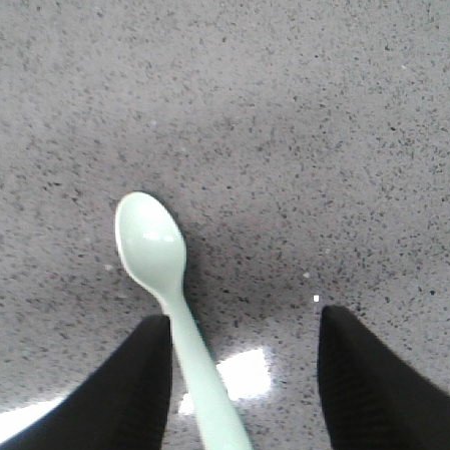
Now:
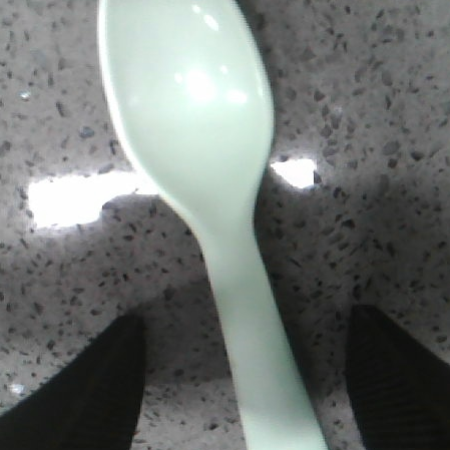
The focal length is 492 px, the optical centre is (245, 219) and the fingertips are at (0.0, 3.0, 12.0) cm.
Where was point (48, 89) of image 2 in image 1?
[91, 251]
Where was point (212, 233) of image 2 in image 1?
[163, 296]
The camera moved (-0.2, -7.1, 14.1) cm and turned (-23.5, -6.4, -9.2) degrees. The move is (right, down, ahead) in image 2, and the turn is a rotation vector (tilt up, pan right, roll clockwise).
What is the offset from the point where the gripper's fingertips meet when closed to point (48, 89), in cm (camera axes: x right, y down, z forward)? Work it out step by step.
Match in image 1: (91, 251)
Lens distortion: small
With the camera's turn undone = (91, 251) rotated by (23.5, 6.4, 9.2) degrees = (155, 22)
Disparity in x = 155 - 48 = 107 px
Pixels from centre = 155 - 245 = -90 px
Depth = (focal length × move right - pixels from centre × move ahead) / disparity = (492 × (-0.2) - (-90) × 14.1) / 107 = (-98.4 - (-1269)) / 107 = 1170.6 / 107 = 10.9 cm
Right of the camera = (x - centre x) × depth / focal length = (48 - 245) × 10.9 / 492 = -4.4 cm
Down from the camera = (y - centre y) × depth / focal length = (89 - 219) × 10.9 / 492 = -2.9 cm
Offset = (right, down, depth) - fingertips = (-4.4, -2.9, 10.9) - (0.0, 3.0, 12.0) = (-4.4, -5.9, -1.1) cm
Would the fingertips close on that exact spot? no
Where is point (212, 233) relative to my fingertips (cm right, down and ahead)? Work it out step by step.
Match in image 1: (163, 296)
Lens distortion: small
With the camera's turn undone = (163, 296) rotated by (23.5, 6.4, 9.2) degrees = (223, 82)
Disparity in y = 82 - 233 = -151 px
Pixels from centre = 82 - 219 = -137 px
Depth = (focal length × move down - pixels from centre × move ahead) / disparity = (492 × (-7.1) - (-137) × 14.1) / (-151) = (-3493.2 - (-1931.7)) / (-151) = -1561.5 / (-151) = 10.3 cm
Right of the camera = (x - centre x) × depth / focal length = (212 - 245) × 10.3 / 492 = -0.7 cm
Down from the camera = (y - centre y) × depth / focal length = (233 - 219) × 10.3 / 492 = 0.3 cm
Offset = (right, down, depth) - fingertips = (-0.7, 0.3, 10.3) - (0.0, 3.0, 12.0) = (-0.7, -2.7, -1.7) cm
Would the fingertips close on that exact spot? no
